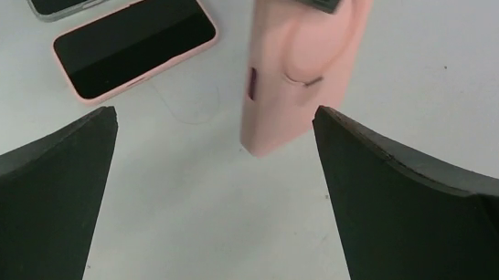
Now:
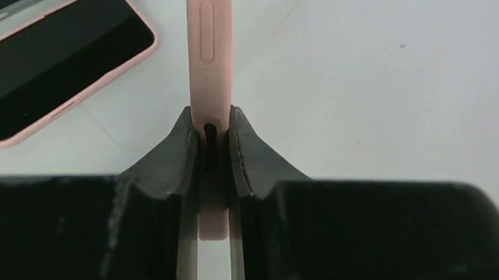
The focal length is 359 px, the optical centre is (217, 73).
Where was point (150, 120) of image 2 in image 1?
[204, 101]
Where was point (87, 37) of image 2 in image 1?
[161, 26]
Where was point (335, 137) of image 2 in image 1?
hidden
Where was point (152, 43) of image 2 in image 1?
[213, 37]
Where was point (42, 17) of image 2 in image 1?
[128, 6]
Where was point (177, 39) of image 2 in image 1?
[235, 36]
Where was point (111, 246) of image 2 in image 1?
on the gripper
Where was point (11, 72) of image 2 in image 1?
[100, 47]
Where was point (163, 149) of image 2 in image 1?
on the gripper
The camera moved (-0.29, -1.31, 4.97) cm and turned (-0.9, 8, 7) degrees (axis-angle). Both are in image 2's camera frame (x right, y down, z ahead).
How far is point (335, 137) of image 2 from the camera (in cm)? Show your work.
In image 1: hidden, so can't triangulate
Depth ≈ 33.7 cm
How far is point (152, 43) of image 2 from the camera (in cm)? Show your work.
In image 1: (213, 37)
Lens distortion: small
With the camera's turn undone = (213, 37) rotated by (0.9, -8, -7) degrees = (158, 35)
Disparity in y = 35 − 43 = -8 px, too small to triangulate
Depth ≈ 30.7 cm
